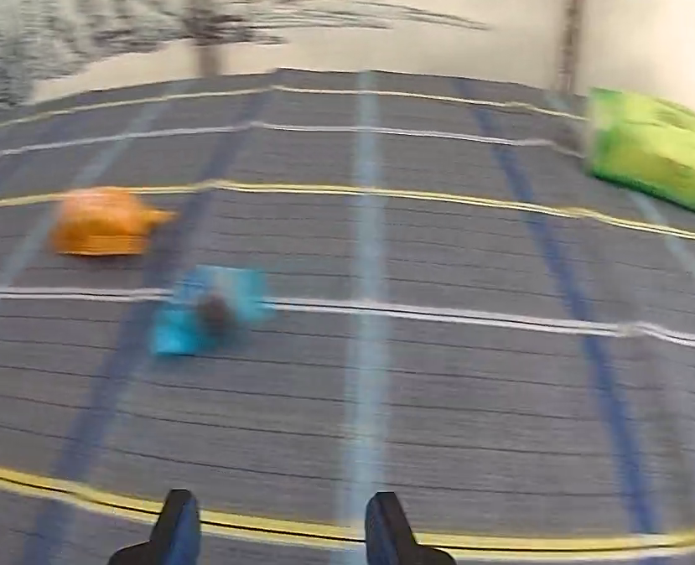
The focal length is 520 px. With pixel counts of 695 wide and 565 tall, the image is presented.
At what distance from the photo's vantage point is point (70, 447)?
0.169 metres

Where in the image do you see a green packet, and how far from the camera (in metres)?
[667, 155], 0.326 metres

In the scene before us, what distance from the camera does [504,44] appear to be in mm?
629

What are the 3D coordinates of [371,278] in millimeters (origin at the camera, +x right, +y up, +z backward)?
(12, 2, -252)

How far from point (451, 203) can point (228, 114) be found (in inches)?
9.24

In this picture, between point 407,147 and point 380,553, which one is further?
point 407,147

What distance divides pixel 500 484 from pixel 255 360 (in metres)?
0.109

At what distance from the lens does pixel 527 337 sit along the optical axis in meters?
0.223

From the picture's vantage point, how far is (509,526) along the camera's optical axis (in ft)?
0.497

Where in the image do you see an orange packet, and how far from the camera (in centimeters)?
(106,222), 24.7 centimeters

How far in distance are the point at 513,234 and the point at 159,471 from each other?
0.227m

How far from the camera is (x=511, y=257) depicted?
0.271 meters

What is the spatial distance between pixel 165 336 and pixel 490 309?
0.481 feet

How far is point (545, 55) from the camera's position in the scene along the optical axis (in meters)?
0.629

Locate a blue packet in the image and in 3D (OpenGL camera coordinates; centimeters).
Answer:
(210, 310), at (-5.4, -1.0, -19.8)

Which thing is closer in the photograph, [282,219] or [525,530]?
[525,530]

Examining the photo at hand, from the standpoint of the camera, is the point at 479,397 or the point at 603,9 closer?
the point at 479,397

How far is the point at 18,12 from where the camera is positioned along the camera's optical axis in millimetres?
578

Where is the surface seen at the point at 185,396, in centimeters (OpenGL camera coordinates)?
(-6.3, -4.4, -19.1)

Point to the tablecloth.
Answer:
(445,406)

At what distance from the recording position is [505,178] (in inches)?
13.67
